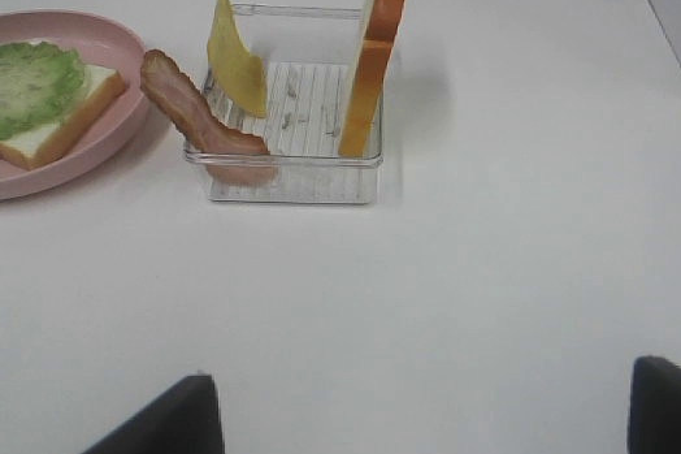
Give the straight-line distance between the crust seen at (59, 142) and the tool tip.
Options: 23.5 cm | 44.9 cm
44.9 cm
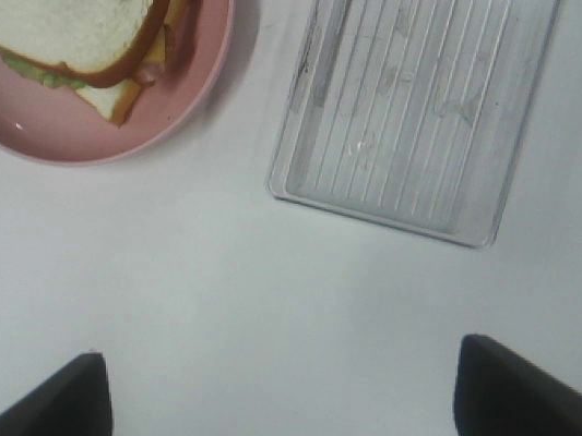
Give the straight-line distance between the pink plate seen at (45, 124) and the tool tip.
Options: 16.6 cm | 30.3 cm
30.3 cm
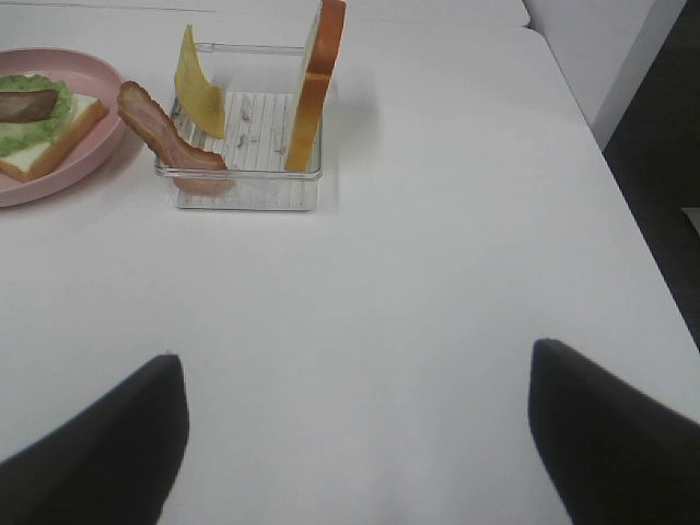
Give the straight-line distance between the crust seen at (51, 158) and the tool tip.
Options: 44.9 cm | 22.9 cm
44.9 cm
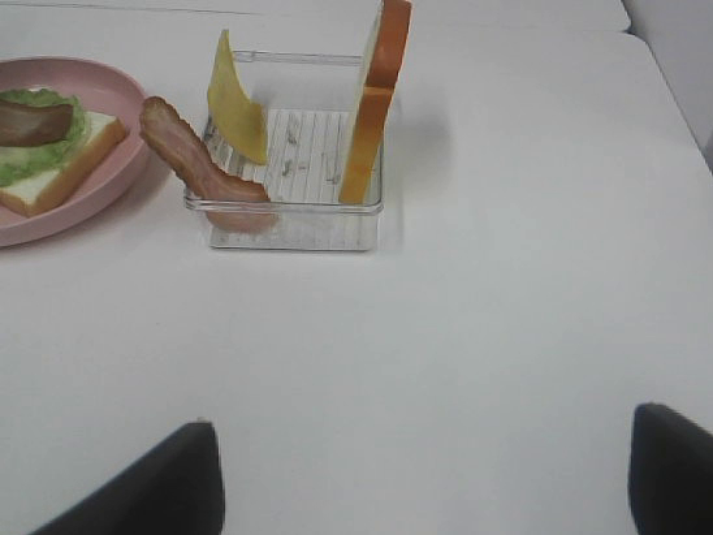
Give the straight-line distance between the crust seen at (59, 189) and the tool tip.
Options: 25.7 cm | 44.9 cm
44.9 cm
